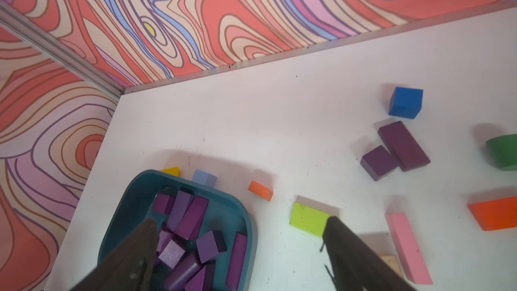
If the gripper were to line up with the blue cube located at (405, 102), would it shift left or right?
right
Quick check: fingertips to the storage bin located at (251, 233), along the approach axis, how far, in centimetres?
9.4
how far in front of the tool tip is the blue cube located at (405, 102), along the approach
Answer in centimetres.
19.2
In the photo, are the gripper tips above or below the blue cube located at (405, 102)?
below
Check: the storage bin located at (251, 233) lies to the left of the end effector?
nope
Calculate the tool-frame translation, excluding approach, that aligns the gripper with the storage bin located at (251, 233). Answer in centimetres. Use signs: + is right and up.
(1.3, -14.0)
